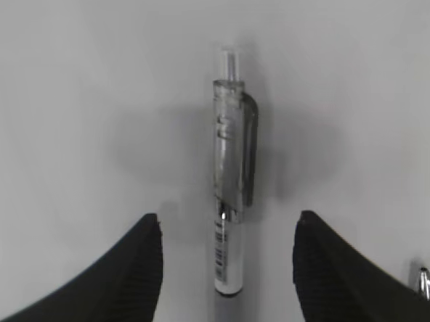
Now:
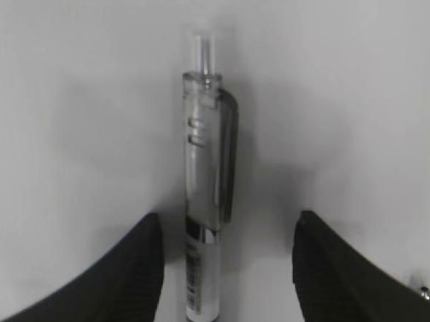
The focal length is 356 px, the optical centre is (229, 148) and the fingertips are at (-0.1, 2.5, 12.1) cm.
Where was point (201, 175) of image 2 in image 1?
[227, 163]
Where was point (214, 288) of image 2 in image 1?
[238, 262]
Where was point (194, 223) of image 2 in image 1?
[221, 203]
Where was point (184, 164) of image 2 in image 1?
[213, 155]
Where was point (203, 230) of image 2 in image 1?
[228, 210]
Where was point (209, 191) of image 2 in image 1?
[234, 176]
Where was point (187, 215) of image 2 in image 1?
[215, 196]
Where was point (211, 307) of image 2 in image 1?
[235, 279]
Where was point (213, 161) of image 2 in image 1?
[238, 152]
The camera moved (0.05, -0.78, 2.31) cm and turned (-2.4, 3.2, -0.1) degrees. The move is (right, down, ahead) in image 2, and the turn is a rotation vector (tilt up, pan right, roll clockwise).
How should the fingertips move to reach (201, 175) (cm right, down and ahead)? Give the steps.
Same point in image 1: (227, 163)
Lens distortion: small
With the camera's turn undone = (227, 163) rotated by (2.4, -3.2, 0.1) degrees = (207, 148)
Disparity in y = 148 - 175 = -27 px
Pixels from centre = 148 - 148 = 0 px
Depth = (focal length · move down - pixels from centre · move ahead) / disparity = (356 · (-0.78) - 0 · 2.31) / (-27) = (-277.68 - 0) / (-27) = -277.68 / (-27) = 10.3 cm
Right of the camera = (x - centre x) · depth / focal length = (201 - 229) · 10.3 / 356 = -0.8 cm
Down from the camera = (y - centre y) · depth / focal length = (175 - 148) · 10.3 / 356 = 0.8 cm
From the fingertips = (right, down, depth) - fingertips = (-0.8, 0.8, 10.3) - (-0.1, 2.5, 12.1) = (-0.7, -1.7, -1.8) cm
Between the fingers? no
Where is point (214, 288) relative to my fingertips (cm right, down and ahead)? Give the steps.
Same point in image 1: (238, 262)
Lens distortion: small
With the camera's turn undone = (238, 262) rotated by (2.4, -3.2, 0.1) degrees = (218, 246)
Disparity in y = 246 - 288 = -42 px
Pixels from centre = 246 - 148 = 98 px
Depth = (focal length · move down - pixels from centre · move ahead) / disparity = (356 · (-0.78) - 98 · 2.31) / (-42) = (-277.68 - 226.38) / (-42) = -504.06 / (-42) = 12.0 cm
Right of the camera = (x - centre x) · depth / focal length = (214 - 229) · 12.0 / 356 = -0.5 cm
Down from the camera = (y - centre y) · depth / focal length = (288 - 148) · 12.0 / 356 = 4.7 cm
From the fingertips = (right, down, depth) - fingertips = (-0.5, 4.7, 12.0) - (-0.1, 2.5, 12.1) = (-0.4, 2.2, -0.1) cm
Between the fingers? no
